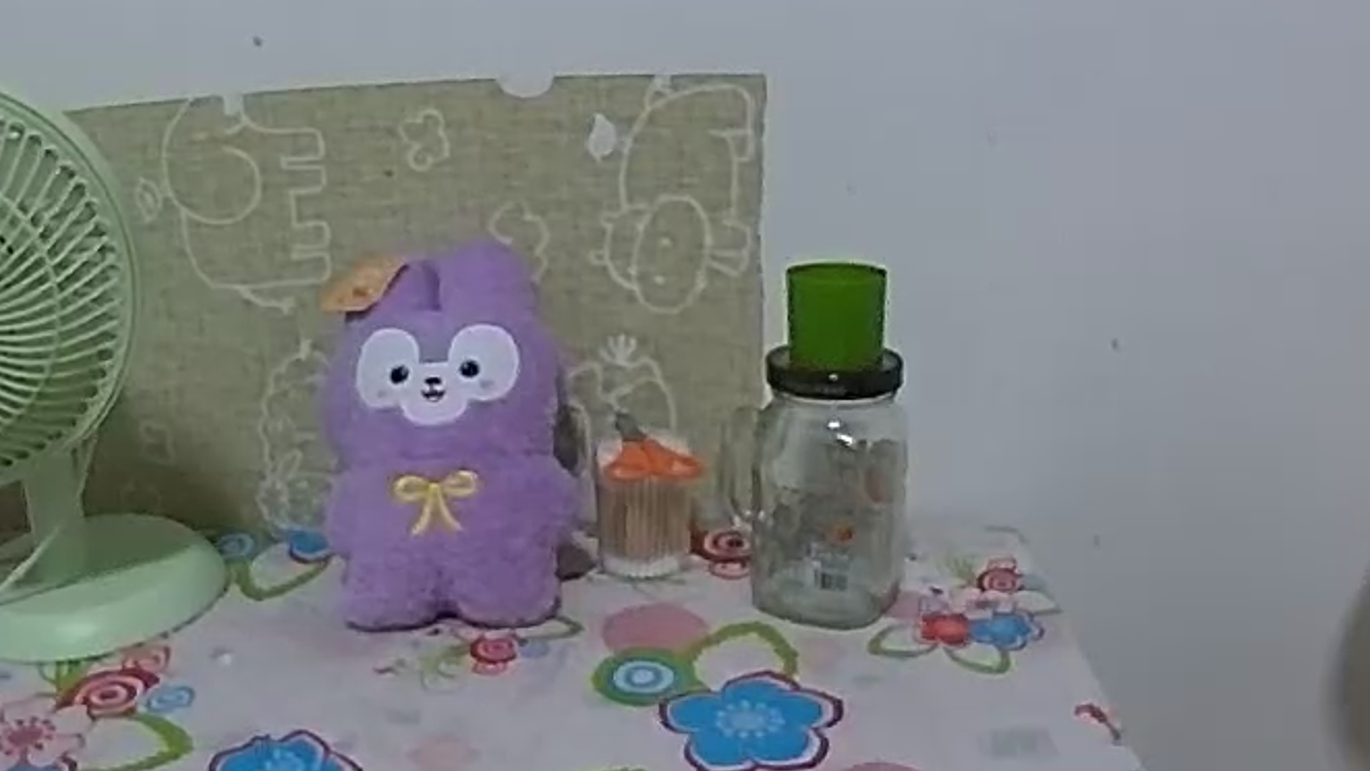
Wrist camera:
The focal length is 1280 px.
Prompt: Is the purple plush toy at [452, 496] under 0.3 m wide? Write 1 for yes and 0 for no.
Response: 1

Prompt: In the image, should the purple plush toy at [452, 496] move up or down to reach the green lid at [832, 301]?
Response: Up.

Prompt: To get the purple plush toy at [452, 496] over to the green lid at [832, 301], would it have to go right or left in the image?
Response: Right.

